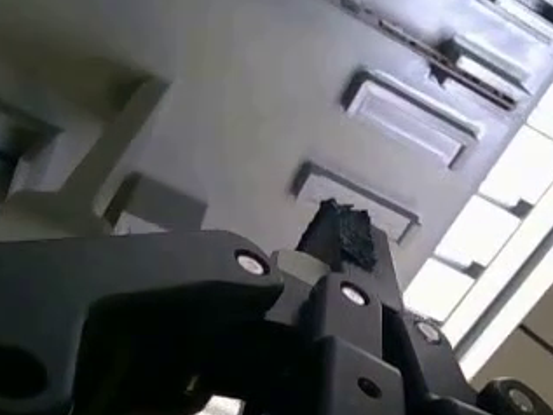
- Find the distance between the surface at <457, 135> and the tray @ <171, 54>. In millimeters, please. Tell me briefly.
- They're about 124mm apart.
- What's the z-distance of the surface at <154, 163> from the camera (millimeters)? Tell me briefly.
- The surface at <154, 163> sits about 317mm away.
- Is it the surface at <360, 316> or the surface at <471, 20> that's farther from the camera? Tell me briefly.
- The surface at <471, 20> is further.
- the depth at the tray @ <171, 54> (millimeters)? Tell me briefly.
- Around 296mm.
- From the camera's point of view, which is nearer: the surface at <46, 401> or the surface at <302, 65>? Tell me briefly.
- It looks like the surface at <46, 401> is nearer.
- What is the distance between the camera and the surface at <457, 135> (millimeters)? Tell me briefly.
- Around 295mm.
